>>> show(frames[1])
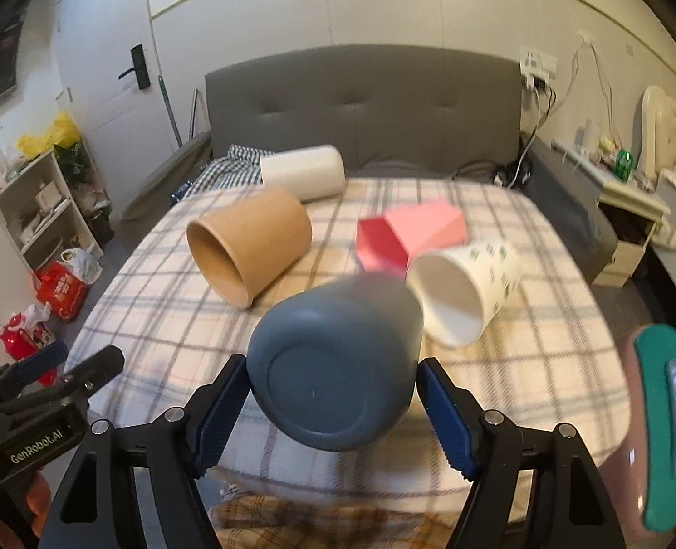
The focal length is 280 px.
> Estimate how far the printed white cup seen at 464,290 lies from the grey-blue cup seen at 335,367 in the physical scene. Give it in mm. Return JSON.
{"answer_mm": 116}
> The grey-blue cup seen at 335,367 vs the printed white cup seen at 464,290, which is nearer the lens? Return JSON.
{"answer": "grey-blue cup"}
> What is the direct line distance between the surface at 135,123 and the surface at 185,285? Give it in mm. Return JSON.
{"answer_mm": 1440}
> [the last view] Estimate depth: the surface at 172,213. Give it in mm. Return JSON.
{"answer_mm": 400}
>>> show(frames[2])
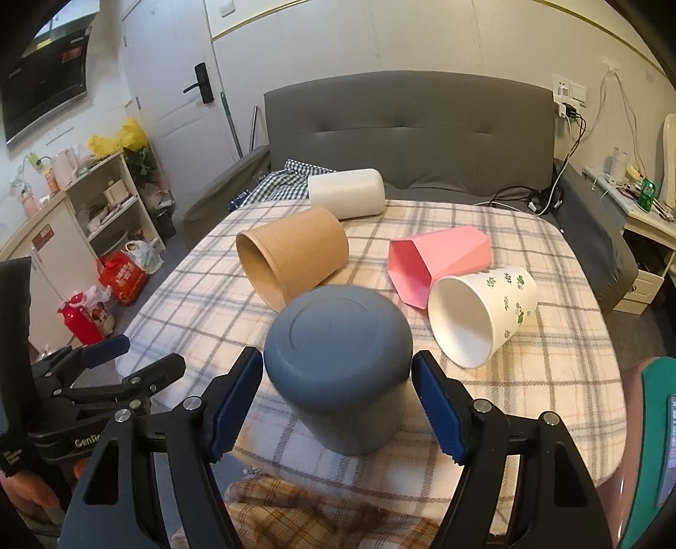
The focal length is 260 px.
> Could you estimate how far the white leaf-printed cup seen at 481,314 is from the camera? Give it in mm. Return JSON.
{"answer_mm": 153}
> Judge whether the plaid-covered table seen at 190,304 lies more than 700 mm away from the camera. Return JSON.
{"answer": false}
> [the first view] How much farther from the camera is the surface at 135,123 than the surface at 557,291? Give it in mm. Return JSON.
{"answer_mm": 806}
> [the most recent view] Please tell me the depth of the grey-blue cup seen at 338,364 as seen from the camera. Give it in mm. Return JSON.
{"answer_mm": 96}
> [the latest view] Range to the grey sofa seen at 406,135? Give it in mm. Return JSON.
{"answer_mm": 790}
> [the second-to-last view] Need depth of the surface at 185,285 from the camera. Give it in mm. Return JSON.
{"answer_mm": 271}
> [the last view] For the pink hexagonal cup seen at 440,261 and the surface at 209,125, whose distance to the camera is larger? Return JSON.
{"answer": "surface at 209,125"}
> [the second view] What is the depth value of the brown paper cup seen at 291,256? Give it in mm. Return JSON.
{"answer_mm": 220}
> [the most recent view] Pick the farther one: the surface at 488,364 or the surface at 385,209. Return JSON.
{"answer": "surface at 385,209"}
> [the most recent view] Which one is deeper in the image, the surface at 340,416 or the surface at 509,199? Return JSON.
{"answer": "surface at 509,199"}
